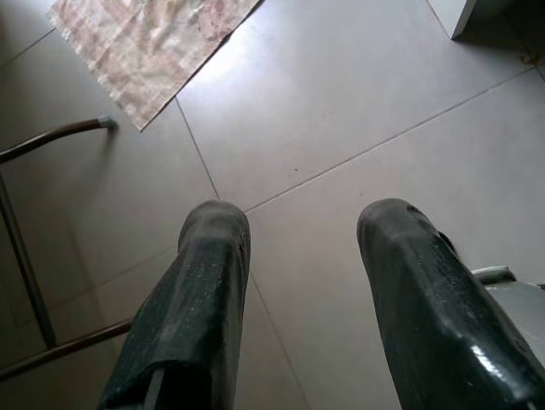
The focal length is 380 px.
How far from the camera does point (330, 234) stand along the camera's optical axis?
66.9 centimetres

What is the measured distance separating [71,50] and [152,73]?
223 mm

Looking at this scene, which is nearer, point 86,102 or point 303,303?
point 303,303

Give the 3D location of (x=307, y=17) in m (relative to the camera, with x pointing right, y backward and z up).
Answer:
(0.065, -0.686, 0.345)

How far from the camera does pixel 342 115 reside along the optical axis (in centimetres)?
66.7

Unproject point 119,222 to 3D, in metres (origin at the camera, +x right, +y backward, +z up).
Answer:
(-0.328, -0.812, -0.038)

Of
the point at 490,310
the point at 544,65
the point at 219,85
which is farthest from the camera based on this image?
the point at 219,85

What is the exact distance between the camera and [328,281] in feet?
2.195

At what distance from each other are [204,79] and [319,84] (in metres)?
0.230

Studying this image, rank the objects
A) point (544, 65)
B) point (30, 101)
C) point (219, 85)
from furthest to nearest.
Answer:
point (30, 101) → point (219, 85) → point (544, 65)

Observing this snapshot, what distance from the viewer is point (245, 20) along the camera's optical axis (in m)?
0.719

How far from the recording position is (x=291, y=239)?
2.262 ft

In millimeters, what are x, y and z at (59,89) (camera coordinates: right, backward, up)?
(-477, -847, 258)

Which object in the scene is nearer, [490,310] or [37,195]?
[490,310]

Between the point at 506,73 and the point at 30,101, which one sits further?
the point at 30,101

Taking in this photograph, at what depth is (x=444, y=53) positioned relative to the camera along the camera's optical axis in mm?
620

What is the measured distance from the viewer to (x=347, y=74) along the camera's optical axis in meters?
0.665

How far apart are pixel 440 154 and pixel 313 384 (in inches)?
18.09

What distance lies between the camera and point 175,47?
75.7cm

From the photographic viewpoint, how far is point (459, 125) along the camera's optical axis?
2.008 feet

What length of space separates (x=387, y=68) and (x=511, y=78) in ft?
0.640

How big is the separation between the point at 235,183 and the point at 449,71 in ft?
1.389

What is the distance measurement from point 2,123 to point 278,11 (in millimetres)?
700
